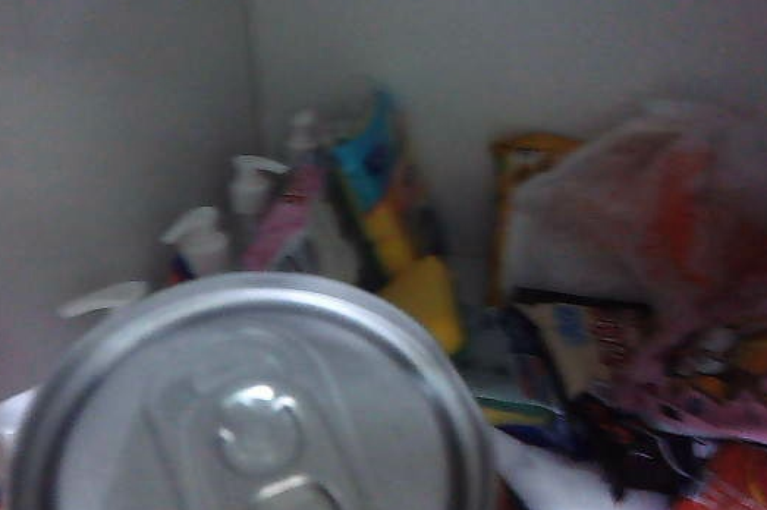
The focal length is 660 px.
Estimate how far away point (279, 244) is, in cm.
47.3
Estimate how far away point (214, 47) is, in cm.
55.3
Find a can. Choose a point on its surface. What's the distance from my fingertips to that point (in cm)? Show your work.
Where the fingertips would meet: at (264, 468), depth ≈ 9.6 cm
Can: at (248, 416), depth ≈ 8.4 cm
Forward = object depth - fingertip depth = 8.4 - 9.6 = -1.2 cm
Right of the fingertips ≈ -0.1 cm
Down from the fingertips ≈ -1.1 cm
Straight-line distance = √(forward² + right² + down²) = √((-1.2)² + (-0.1)² + (-1.1)²) = 1.6 cm
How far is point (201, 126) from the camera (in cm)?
53.8
